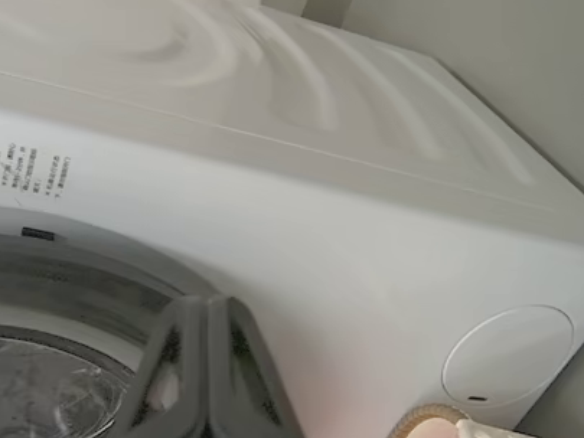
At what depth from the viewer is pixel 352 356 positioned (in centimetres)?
54.8

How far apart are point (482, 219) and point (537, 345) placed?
0.139 metres

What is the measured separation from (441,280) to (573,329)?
133 mm

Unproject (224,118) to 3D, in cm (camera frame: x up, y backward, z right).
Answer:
(6.7, -48.5, -4.7)

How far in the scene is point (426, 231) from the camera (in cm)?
50.2

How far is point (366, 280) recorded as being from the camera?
1.680ft

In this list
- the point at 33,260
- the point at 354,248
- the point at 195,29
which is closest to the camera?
the point at 33,260

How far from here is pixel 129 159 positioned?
0.420 meters

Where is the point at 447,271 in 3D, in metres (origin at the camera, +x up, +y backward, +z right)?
(-0.038, -0.525, 0.108)

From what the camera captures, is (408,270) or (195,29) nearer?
(408,270)

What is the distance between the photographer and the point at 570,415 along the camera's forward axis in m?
0.642

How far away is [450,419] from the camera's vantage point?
22.44 inches

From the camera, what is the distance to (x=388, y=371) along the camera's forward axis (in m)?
0.565

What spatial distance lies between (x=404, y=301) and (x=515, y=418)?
18.2 cm

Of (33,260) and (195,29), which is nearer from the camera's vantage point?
(33,260)

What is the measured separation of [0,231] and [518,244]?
1.155 ft

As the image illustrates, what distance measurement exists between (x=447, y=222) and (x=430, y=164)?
5.8 cm

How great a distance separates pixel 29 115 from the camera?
0.395 m

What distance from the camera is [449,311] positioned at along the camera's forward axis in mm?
546

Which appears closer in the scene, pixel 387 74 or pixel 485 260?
pixel 485 260

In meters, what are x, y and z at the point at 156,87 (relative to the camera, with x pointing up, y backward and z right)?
(0.091, -0.489, -0.094)

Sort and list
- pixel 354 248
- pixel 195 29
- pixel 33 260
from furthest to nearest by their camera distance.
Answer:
1. pixel 195 29
2. pixel 354 248
3. pixel 33 260

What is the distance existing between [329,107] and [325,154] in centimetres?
9.9
